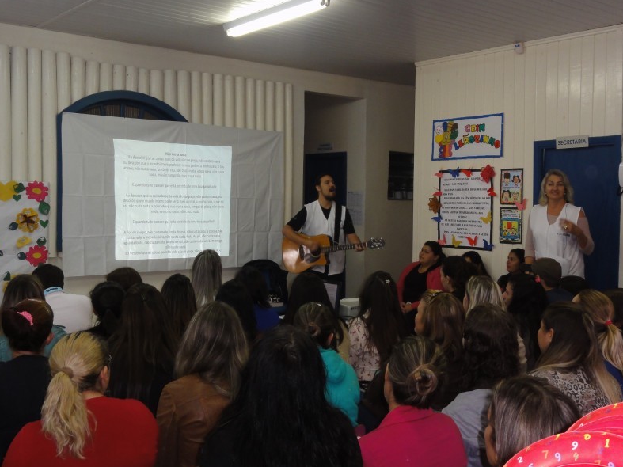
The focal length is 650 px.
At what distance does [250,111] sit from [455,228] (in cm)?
247

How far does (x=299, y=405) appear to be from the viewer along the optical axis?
151 cm

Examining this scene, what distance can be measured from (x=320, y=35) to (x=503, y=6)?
1629 millimetres

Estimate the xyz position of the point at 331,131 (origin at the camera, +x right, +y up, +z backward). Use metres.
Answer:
(0.26, 1.31, -8.35)

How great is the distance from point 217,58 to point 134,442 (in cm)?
542

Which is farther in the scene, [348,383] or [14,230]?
[14,230]

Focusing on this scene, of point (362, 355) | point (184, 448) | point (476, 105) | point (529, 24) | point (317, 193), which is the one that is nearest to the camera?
point (184, 448)

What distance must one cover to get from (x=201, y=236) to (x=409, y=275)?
2.17 metres

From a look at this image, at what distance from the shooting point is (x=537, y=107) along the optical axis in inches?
229

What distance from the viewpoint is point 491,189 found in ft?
20.4

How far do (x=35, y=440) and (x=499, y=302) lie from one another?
8.44ft

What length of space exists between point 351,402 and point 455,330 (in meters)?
0.63

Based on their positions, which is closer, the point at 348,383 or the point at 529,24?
the point at 348,383

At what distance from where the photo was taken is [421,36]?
5734 millimetres

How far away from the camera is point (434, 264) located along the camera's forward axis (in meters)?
5.78

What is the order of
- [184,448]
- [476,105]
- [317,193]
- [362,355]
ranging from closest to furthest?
[184,448] < [362,355] < [476,105] < [317,193]

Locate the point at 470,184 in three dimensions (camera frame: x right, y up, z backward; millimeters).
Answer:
(1569, 488, -6394)

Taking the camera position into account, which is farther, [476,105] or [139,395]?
[476,105]

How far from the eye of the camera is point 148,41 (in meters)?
6.04

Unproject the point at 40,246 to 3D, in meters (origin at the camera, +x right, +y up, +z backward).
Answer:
(-2.34, -0.11, -5.59)

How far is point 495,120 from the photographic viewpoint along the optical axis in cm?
616

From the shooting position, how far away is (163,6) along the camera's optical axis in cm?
491

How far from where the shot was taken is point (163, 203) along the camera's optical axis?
6334 mm
